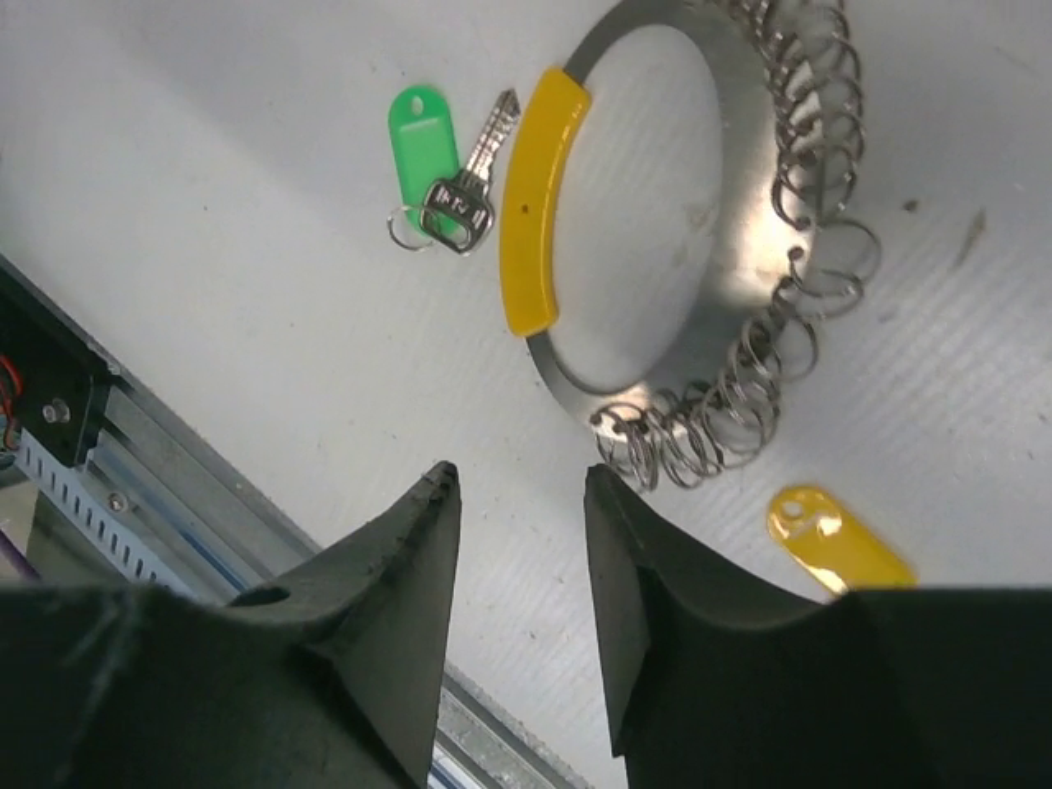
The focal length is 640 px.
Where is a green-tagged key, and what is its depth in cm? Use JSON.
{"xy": [418, 119], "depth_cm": 21.1}
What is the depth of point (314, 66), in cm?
22.5
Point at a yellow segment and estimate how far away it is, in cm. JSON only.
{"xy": [556, 110], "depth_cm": 19.2}
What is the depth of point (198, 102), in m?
0.250
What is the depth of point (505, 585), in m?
0.247
